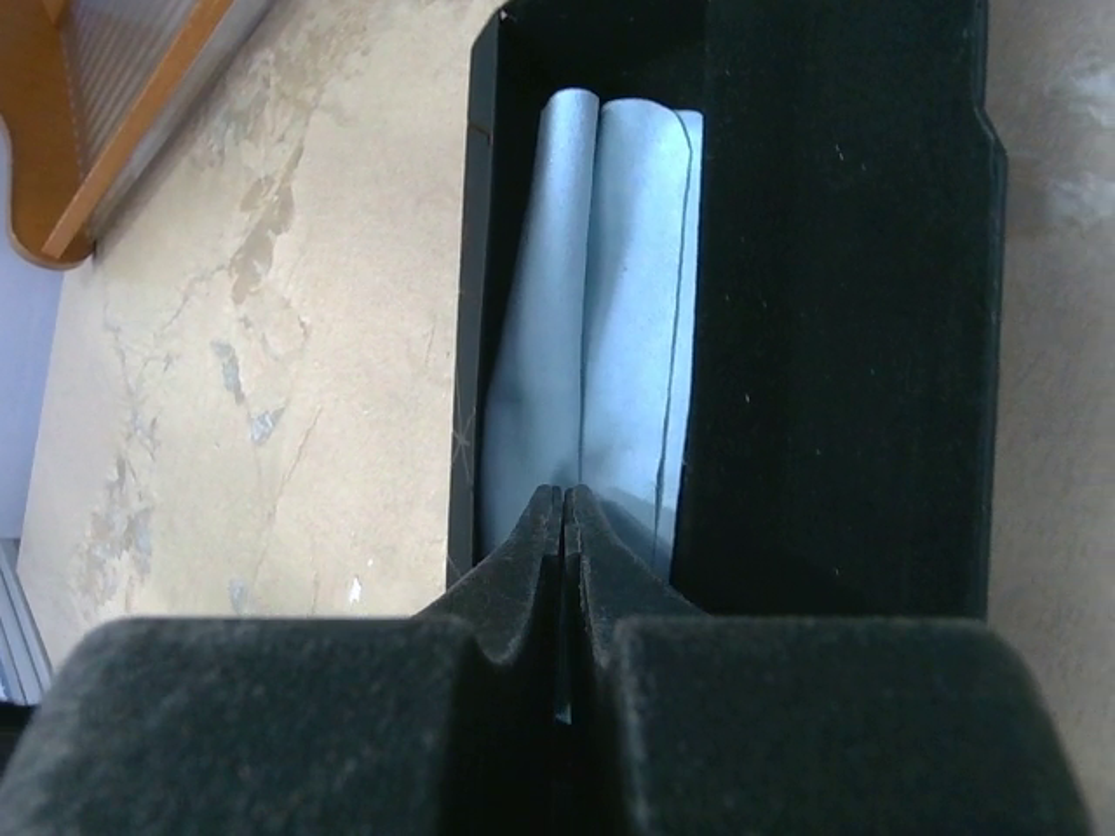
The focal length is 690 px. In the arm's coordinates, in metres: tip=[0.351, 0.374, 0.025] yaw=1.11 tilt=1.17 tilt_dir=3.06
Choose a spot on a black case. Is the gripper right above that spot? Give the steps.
Black case: at (842, 443)
Going straight down, the gripper lands at: (586, 500)
Gap right in the image ~ 0.058 m
Gap up in the image ~ 0.009 m
Image right, in the arm's axes = (cos(yaw), sin(yaw)) = (cos(1.11), sin(1.11)) = (0.445, 0.896)
Image up, in the arm's axes = (-sin(yaw), cos(yaw)) = (-0.896, 0.445)
Move = gap right * image right + gap up * image up = 0.058 * (0.445, 0.896) + 0.009 * (-0.896, 0.445) = (0.018, 0.056) m
Target = tip + move = (0.351, 0.374) + (0.018, 0.056) = (0.369, 0.430) m
Length of the move = sqrt(0.018**2 + 0.056**2) = 0.059 m
Lined up (within 0.02 m)? 0.059 >= 0.02, so no
